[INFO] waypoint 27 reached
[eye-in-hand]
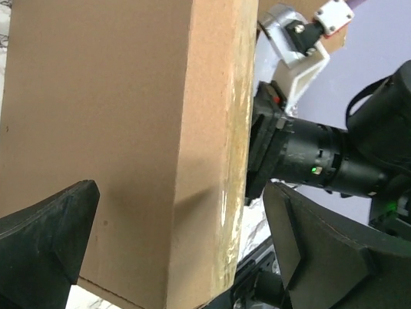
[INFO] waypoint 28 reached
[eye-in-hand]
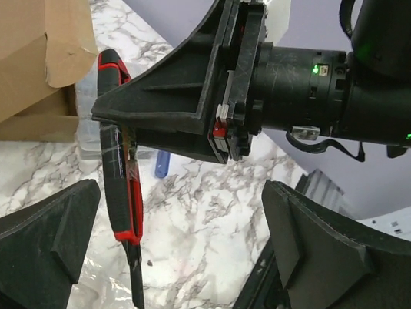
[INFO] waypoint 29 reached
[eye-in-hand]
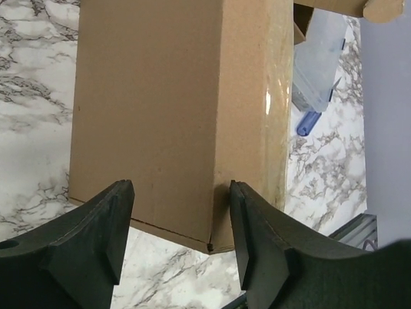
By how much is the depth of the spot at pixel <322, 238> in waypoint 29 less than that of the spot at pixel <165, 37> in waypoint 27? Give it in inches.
2.4
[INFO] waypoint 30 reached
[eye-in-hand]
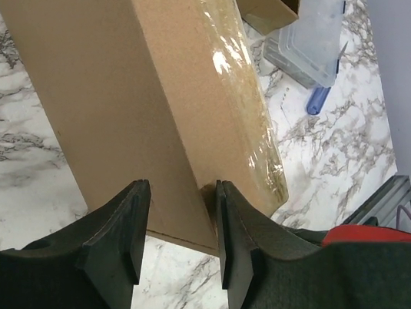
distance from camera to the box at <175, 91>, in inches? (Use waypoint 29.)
6.6
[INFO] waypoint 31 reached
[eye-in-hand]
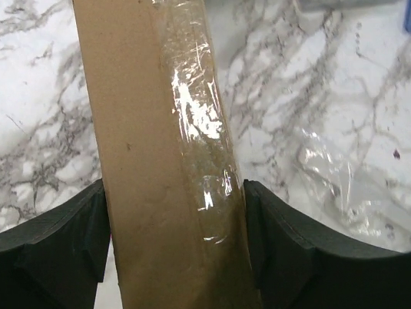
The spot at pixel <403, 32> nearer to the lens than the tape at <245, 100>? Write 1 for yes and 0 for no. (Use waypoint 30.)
0
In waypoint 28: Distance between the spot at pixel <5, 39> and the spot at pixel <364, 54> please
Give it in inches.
14.8
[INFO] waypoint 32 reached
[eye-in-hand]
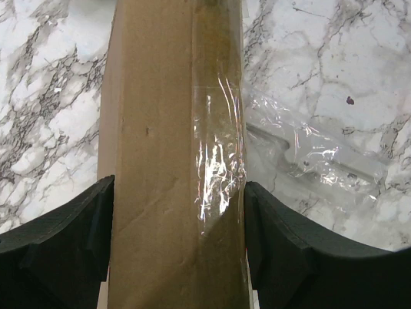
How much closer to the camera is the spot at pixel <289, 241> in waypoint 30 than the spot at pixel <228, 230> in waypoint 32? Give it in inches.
2.3
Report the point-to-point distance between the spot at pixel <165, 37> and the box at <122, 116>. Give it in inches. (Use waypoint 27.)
1.8
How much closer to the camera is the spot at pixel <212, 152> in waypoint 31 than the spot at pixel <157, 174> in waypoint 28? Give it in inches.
15.3
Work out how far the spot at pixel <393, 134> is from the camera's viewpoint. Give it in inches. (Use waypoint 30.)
30.0
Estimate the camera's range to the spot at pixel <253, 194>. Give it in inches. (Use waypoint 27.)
10.0
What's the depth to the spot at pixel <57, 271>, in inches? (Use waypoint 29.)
2.6
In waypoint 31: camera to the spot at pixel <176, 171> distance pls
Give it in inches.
5.3
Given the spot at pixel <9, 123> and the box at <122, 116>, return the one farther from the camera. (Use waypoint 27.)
spot at pixel <9, 123>
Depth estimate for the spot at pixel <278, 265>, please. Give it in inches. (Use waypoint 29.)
2.7
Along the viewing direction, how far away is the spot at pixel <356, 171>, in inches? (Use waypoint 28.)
28.8
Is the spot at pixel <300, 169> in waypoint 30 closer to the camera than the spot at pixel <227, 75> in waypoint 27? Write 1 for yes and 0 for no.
0
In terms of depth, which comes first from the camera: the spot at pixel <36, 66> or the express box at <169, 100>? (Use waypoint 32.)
express box at <169, 100>
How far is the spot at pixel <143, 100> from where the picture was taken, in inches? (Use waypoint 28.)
7.9
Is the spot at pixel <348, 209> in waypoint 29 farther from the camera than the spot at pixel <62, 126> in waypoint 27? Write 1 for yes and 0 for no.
1
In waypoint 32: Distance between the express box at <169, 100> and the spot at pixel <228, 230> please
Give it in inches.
2.5
